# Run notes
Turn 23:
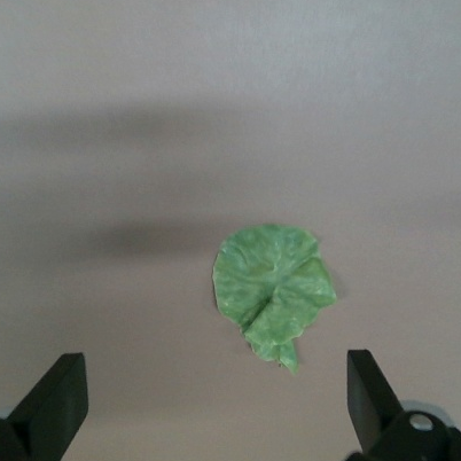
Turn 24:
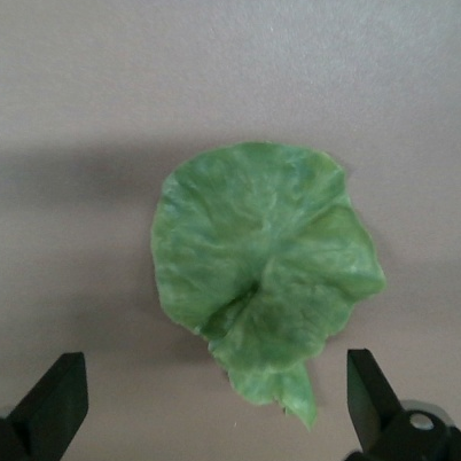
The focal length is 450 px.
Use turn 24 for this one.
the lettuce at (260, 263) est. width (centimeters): 10.8
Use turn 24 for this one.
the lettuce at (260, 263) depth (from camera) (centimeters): 21.3
